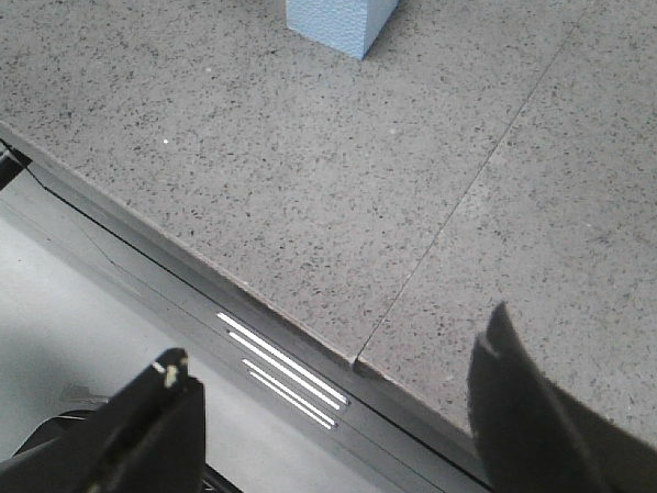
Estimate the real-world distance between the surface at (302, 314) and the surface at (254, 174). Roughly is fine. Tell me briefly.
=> Best guess: 96 millimetres.
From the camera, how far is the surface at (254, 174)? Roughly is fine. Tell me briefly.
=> 340 millimetres, roughly.
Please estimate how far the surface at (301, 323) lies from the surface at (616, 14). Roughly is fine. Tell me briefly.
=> Around 332 millimetres.
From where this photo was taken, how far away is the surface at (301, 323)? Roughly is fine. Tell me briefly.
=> Around 305 millimetres.
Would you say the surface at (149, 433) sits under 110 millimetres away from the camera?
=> Yes
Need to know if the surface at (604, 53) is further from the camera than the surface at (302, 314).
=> Yes
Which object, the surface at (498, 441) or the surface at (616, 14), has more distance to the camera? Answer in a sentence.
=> The surface at (616, 14) is farther.
